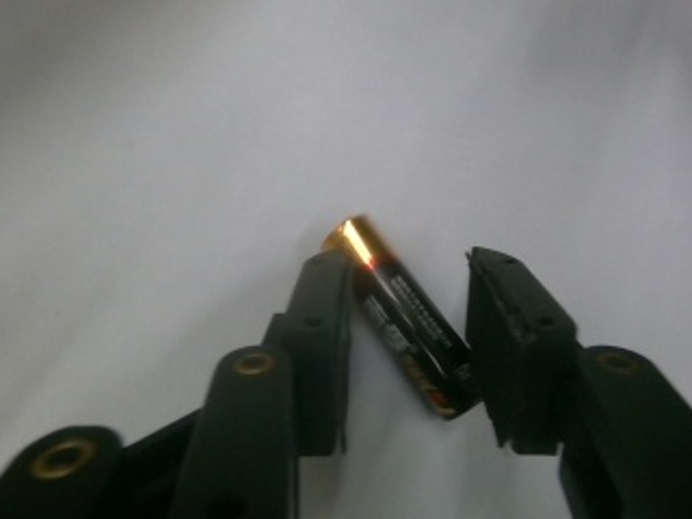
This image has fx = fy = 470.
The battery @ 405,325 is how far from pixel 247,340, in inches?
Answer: roughly 1.4 in
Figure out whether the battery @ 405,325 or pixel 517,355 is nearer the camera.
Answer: pixel 517,355
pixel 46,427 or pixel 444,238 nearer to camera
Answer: pixel 46,427
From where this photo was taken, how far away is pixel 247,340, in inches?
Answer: roughly 4.3 in
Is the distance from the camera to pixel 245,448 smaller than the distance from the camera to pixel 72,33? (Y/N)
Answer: Y
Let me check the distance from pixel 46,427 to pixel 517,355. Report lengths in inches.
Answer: roughly 3.7 in
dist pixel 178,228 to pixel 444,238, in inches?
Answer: roughly 2.7 in
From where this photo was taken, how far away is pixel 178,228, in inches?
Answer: roughly 4.6 in
